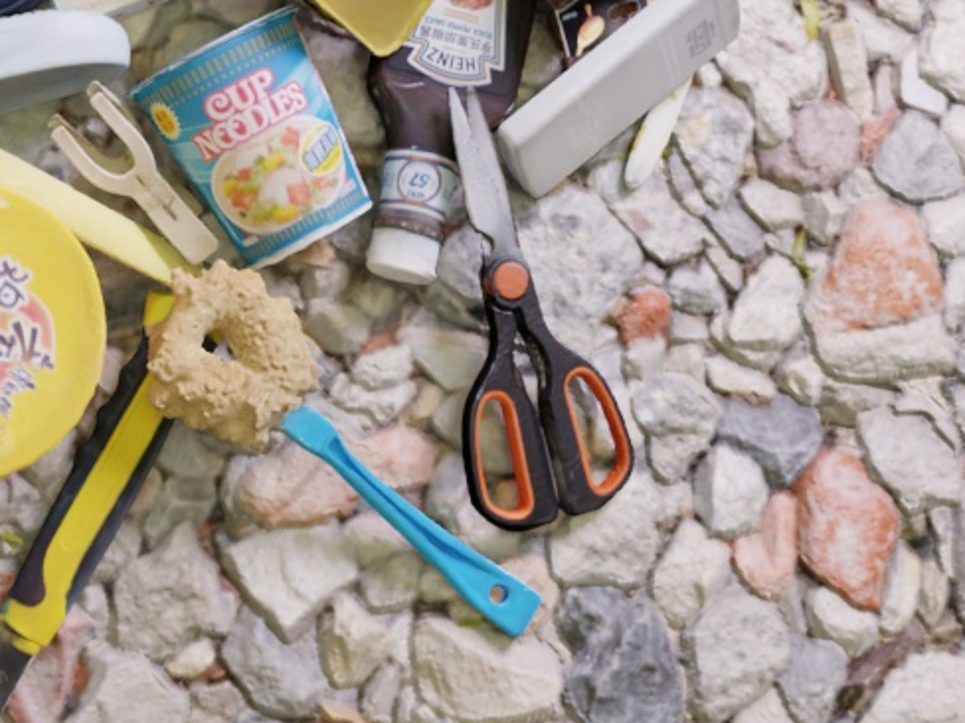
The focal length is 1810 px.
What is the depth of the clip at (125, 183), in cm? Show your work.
Edge pixels: (86, 89), (207, 261)
Real size parallel to the image plane ≈ 10.4 cm
Apparent size = √((207 − 86)² + (261 − 89)²) = 210 px
Depth = focal length × real size / apparent size = 1810 × 10.4 / 210 = 89.6 cm
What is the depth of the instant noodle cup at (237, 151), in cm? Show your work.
Edge pixels: (205, 43), (310, 245)
Real size parallel to the image plane ≈ 11.4 cm
Apparent size = √((310 − 205)² + (245 − 43)²) = 228 px
Depth = focal length × real size / apparent size = 1810 × 11.4 / 228 = 90.5 cm
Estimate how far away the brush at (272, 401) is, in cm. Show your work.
Edge pixels: (149, 353), (541, 605)
Real size parallel to the image plane ≈ 22.9 cm
Apparent size = √((541 − 149)² + (605 − 353)²) = 466 px
Depth = focal length × real size / apparent size = 1810 × 22.9 / 466 = 88.9 cm
